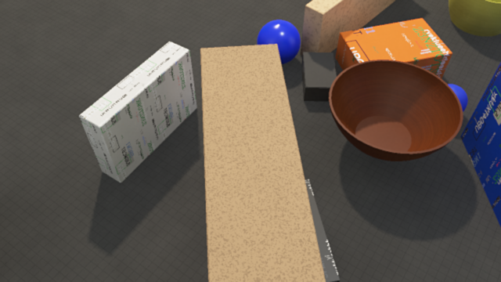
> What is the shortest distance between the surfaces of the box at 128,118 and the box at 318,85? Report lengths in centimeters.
13.2
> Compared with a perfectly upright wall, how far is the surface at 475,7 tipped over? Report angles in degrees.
5
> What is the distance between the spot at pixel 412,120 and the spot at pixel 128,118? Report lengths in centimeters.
31.5
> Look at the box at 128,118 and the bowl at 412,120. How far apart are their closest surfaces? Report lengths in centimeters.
15.4
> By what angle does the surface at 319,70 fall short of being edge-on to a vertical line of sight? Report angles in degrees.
90
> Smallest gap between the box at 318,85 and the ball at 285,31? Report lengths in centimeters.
0.6
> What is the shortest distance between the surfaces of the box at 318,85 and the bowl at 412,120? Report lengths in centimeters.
2.4
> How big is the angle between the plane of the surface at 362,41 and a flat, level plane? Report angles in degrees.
0
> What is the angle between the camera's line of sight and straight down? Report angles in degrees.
40
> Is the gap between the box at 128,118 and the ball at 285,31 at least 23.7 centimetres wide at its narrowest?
No
